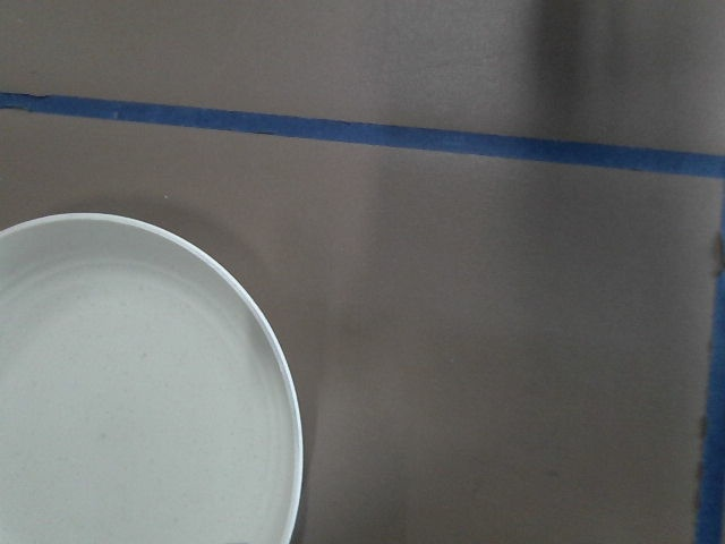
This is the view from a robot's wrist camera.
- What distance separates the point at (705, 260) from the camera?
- 223 millimeters.
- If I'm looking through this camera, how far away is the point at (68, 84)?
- 265 millimeters.
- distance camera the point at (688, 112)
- 228 millimeters.
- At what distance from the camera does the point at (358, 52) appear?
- 246 millimeters.
